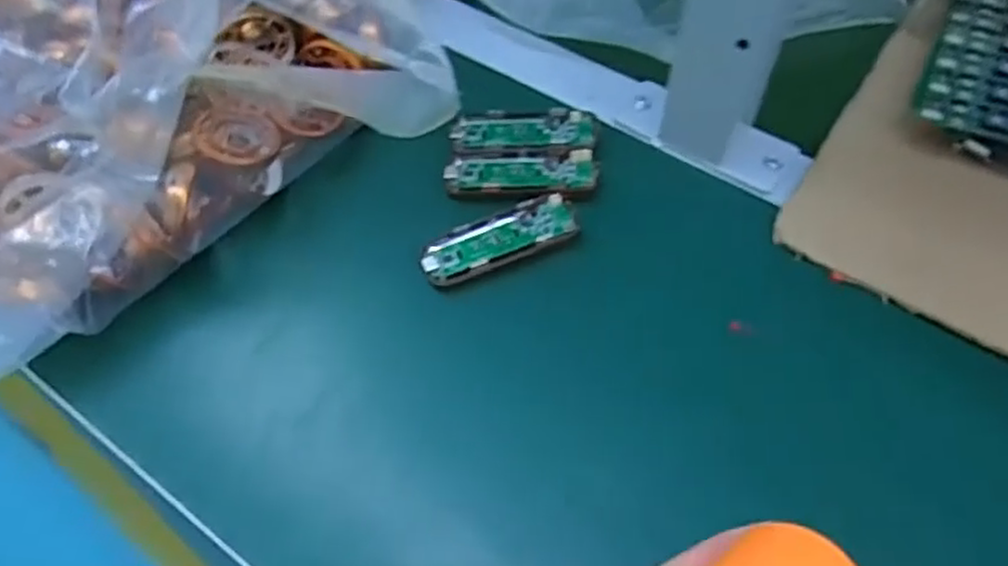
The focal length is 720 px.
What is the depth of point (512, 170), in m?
0.39
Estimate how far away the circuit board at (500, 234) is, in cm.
37.2
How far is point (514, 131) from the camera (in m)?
0.41
